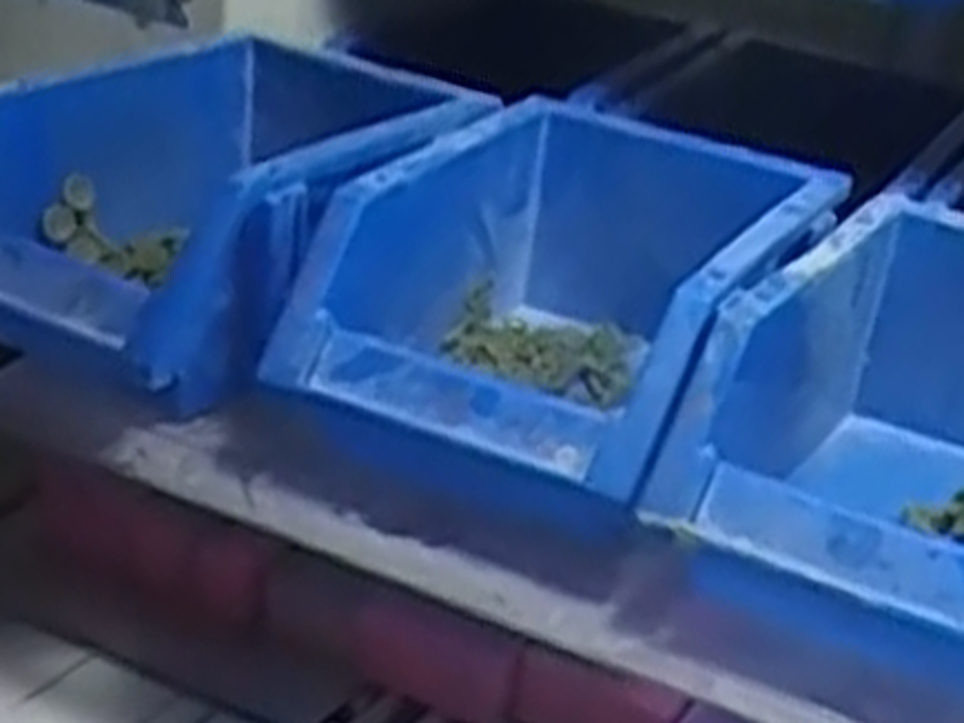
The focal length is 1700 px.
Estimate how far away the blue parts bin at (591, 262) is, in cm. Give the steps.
Edge pixels: (260, 379), (847, 181)
True size ≈ 20.2 cm
Size in pixels = √((847 − 260)² + (379 − 181)²) = 619 px
Distance = focal length × true size / size in pixels = 1700 × 20.2 / 619 = 55.5 cm
